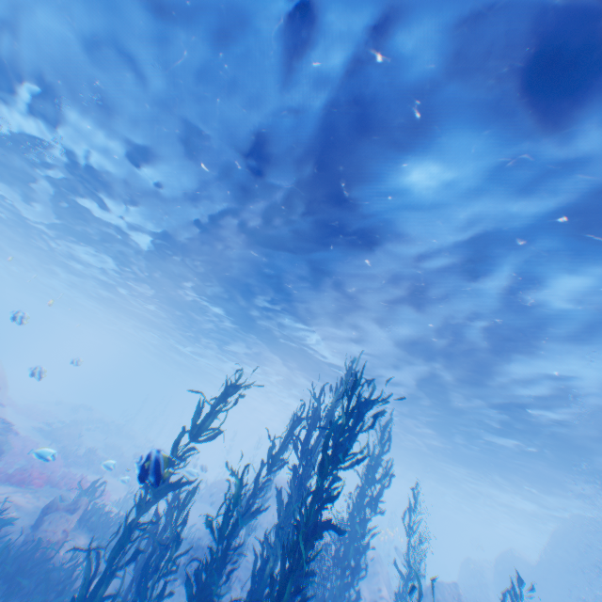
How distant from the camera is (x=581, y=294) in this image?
8156 millimetres

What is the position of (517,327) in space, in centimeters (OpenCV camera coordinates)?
(735, 91, 1020)

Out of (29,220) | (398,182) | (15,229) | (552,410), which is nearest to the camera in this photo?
(398,182)

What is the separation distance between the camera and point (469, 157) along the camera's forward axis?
654 cm

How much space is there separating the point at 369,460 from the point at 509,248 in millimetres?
7779

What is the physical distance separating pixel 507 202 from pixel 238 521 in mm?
9287

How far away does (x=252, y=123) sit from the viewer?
8.04 metres

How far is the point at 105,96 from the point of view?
9.38m

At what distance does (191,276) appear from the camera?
59.3ft

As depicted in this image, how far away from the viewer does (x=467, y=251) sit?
28.0 feet

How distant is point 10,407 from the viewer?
2653 centimetres

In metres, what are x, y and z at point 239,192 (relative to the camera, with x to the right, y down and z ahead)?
(-2.13, -3.76, 10.42)

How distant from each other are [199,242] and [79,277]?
22.9 metres

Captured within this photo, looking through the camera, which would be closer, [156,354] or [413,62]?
[413,62]

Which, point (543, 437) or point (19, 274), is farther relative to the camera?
point (19, 274)

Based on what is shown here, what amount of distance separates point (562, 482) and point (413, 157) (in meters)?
25.8

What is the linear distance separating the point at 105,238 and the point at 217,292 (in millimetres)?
7863

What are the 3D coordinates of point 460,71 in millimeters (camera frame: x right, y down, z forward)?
(2882, -4158, 5441)

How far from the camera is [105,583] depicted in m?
5.86

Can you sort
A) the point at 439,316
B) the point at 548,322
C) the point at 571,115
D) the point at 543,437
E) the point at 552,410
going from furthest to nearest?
the point at 543,437 > the point at 552,410 > the point at 439,316 > the point at 548,322 > the point at 571,115

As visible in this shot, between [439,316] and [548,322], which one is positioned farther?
[439,316]

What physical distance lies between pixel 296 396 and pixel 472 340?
24333 mm

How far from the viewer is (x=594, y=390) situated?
11.3m
